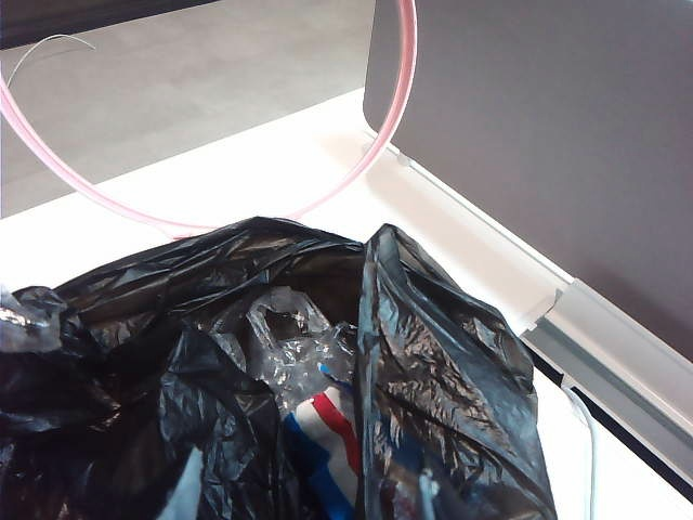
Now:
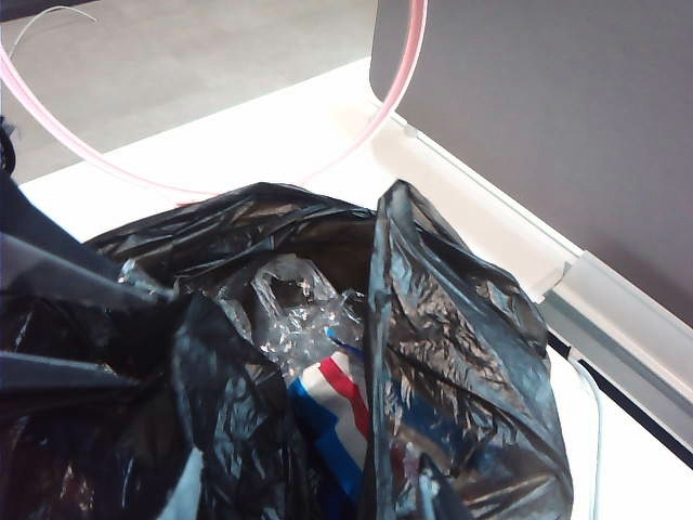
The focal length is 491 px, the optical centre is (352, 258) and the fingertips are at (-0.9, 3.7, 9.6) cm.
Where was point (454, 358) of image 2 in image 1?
[441, 398]
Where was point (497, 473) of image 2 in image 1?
[484, 511]
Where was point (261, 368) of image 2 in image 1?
[254, 405]
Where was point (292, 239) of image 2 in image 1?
[287, 273]
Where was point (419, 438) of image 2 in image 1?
[408, 476]
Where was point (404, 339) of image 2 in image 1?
[392, 379]
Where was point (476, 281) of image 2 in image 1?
[464, 318]
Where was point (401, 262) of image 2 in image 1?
[388, 304]
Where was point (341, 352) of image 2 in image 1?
[334, 387]
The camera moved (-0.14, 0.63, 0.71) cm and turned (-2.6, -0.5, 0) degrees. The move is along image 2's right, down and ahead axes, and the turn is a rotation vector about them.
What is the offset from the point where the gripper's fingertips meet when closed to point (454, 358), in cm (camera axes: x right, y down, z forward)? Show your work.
Match in image 1: (441, 398)
Lens distortion: small
With the camera's turn undone = (441, 398) rotated by (2.6, 0.5, 0) degrees = (444, 374)
Parallax in y = 374 - 358 = 16 px
Pixels from centre = 374 - 258 = 116 px
Depth = (focal length * move down - pixels from centre * move ahead) / parallax = (491 * 0.63 - 116 * 0.71) / 16 = (309.33 - 82.36) / 16 = 226.97 / 16 = 14.2 cm
Right of the camera = (x - centre x) * depth / focal length = (454 - 352) * 14.2 / 491 = 2.9 cm
Down from the camera = (y - centre y) * depth / focal length = (358 - 258) * 14.2 / 491 = 2.9 cm
From the fingertips = (right, down, depth) - fingertips = (2.9, 2.9, 14.2) - (-0.9, 3.7, 9.6) = (3.8, -0.8, 4.6) cm
Would the fingertips close on that exact spot? no
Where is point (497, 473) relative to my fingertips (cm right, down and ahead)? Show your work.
Match in image 1: (484, 511)
Lens distortion: small
With the camera's turn undone = (484, 511) rotated by (2.6, 0.5, 0) degrees = (486, 484)
Parallax in x = 486 - 497 = -11 px
Pixels from centre = 486 - 352 = 134 px
Depth = (focal length * move right - pixels from centre * move ahead) / parallax = (491 * (-0.14) - 134 * 0.71) / (-11) = (-68.74 - 95.14) / (-11) = -163.88 / (-11) = 14.9 cm
Right of the camera = (x - centre x) * depth / focal length = (497 - 352) * 14.9 / 491 = 4.4 cm
Down from the camera = (y - centre y) * depth / focal length = (473 - 258) * 14.9 / 491 = 6.5 cm
From the fingertips = (right, down, depth) - fingertips = (4.4, 6.5, 14.9) - (-0.9, 3.7, 9.6) = (5.3, 2.8, 5.3) cm
Would the fingertips close on that exact spot? no
